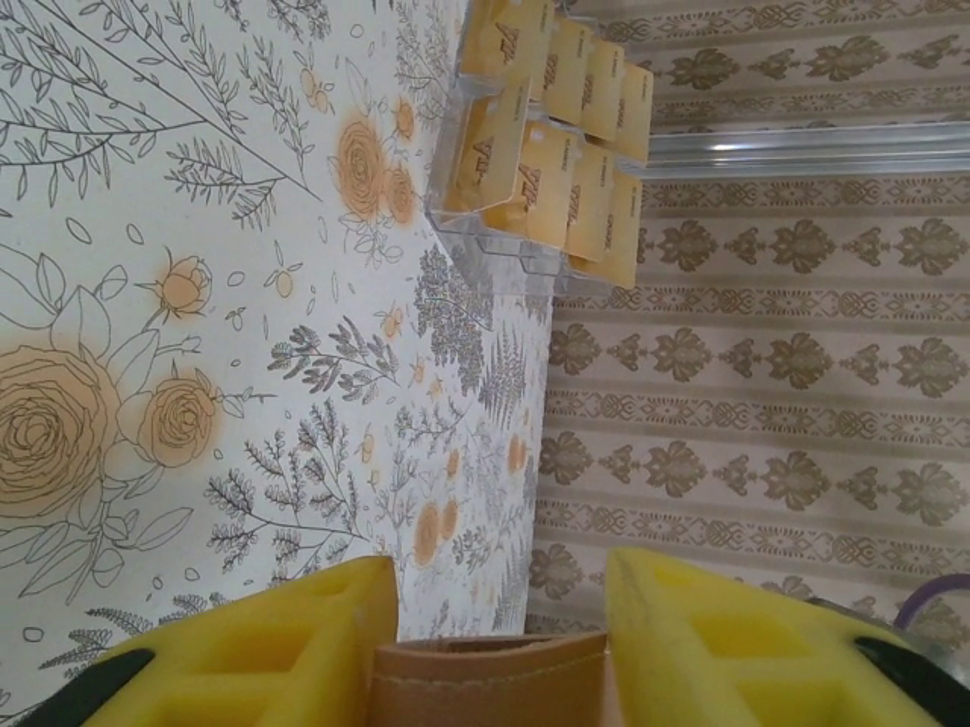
Q: Say how far the tool tip is from the beige strap.
A: 0.8 in.
